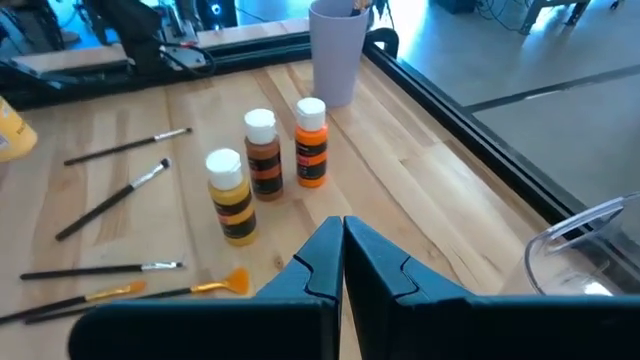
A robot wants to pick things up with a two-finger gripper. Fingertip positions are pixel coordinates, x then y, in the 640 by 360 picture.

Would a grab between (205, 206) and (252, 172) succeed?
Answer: Yes

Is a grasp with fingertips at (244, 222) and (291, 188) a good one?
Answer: No

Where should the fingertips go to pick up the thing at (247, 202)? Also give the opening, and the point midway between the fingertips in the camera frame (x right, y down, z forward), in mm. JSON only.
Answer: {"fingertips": [[196, 196], [261, 179]], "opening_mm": 54, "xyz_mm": [-74, 9, 272]}

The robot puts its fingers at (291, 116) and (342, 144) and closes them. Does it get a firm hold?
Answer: Yes

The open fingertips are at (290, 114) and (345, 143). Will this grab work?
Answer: Yes

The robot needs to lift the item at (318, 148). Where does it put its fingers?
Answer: [[284, 132], [337, 132]]

